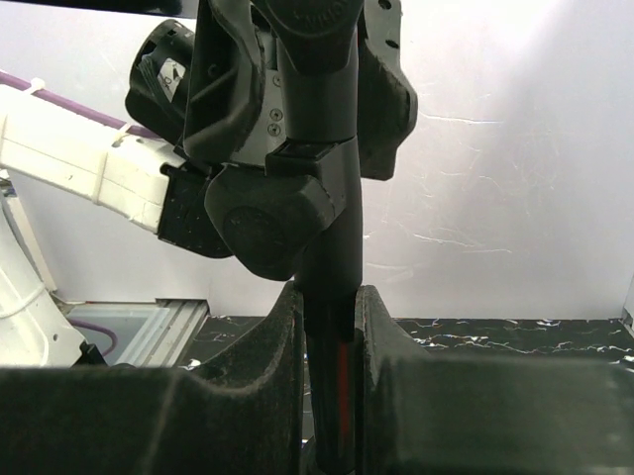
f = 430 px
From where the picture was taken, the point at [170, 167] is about 12 inches away.
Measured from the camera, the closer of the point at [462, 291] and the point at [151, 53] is the point at [151, 53].
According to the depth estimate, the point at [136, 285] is 31 inches from the camera.
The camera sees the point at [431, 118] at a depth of 23 inches.
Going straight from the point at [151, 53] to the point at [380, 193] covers 17 inches.
